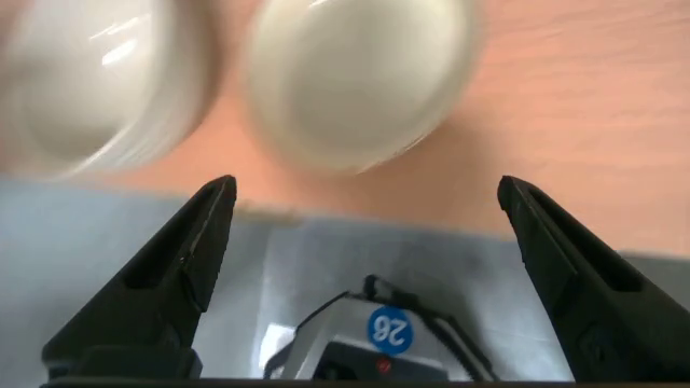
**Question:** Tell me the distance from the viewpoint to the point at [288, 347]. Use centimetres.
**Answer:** approximately 81.7 cm

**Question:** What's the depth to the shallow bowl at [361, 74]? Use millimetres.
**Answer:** approximately 229 mm

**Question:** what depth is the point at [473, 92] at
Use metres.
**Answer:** approximately 0.205 m

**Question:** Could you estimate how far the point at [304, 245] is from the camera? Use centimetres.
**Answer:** approximately 107.7 cm

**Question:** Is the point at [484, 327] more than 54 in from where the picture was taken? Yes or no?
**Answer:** no

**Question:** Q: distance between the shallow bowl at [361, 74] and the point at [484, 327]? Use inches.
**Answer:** approximately 33.0 in

